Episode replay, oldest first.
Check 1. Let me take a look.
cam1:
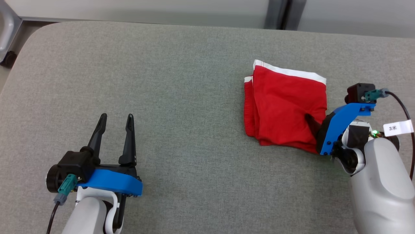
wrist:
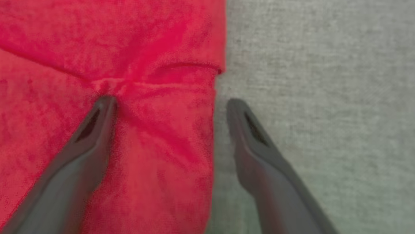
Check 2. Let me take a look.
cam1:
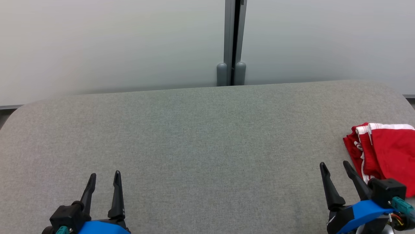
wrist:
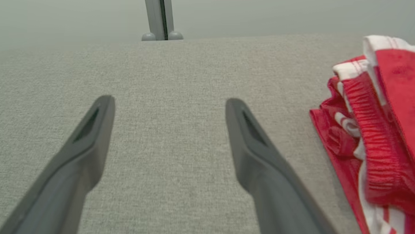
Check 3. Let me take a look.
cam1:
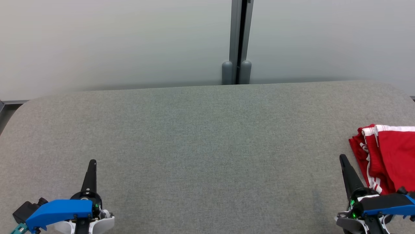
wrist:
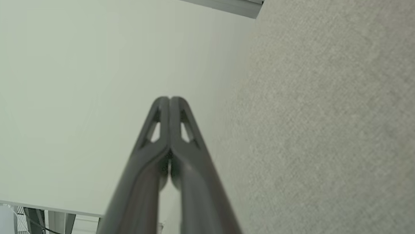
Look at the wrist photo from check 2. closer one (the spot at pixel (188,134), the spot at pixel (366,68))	spot at pixel (366,68)
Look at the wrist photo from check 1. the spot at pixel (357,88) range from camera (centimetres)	11.1
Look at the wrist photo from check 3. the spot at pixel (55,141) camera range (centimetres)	90.3
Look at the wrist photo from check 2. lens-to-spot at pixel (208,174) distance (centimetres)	23.5
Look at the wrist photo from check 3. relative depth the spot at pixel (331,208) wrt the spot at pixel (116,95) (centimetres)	-60.4
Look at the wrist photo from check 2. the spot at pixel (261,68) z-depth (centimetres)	35.3
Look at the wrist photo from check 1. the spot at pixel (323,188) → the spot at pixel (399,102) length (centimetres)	4.2
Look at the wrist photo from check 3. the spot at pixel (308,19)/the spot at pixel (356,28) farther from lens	spot at pixel (308,19)
